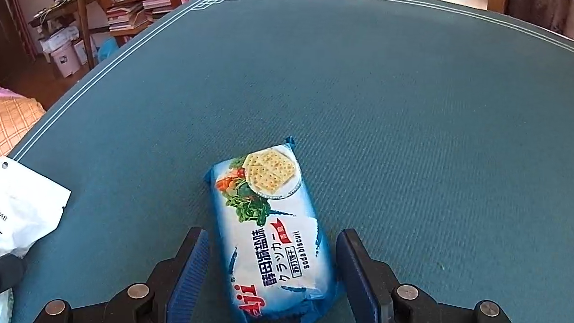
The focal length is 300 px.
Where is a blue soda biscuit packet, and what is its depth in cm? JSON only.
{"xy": [279, 266], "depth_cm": 10.8}
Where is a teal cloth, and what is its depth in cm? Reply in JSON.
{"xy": [484, 151], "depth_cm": 14.7}
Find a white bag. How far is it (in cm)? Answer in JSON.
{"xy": [21, 205], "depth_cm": 15.1}
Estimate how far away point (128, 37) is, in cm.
191.1
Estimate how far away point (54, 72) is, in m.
2.503
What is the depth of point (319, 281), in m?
0.103
